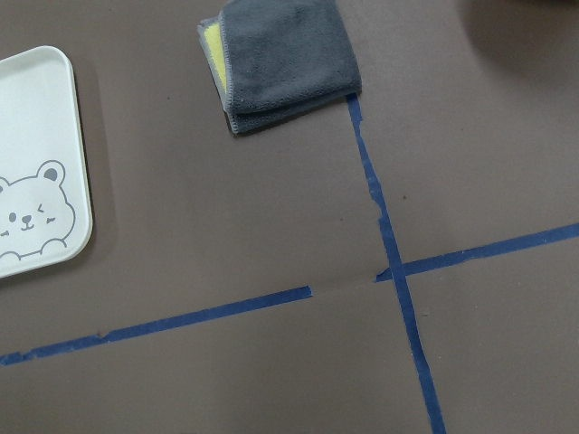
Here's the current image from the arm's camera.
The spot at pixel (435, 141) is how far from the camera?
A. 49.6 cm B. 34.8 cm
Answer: B
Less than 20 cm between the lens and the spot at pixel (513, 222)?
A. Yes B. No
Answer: B
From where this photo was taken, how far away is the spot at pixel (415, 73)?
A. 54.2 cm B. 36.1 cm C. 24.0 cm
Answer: B
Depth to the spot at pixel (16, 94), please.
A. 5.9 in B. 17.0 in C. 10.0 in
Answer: B
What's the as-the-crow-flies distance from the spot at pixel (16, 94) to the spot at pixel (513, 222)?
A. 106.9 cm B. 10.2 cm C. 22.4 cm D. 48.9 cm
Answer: D
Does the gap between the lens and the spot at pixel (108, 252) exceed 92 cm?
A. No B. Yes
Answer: A
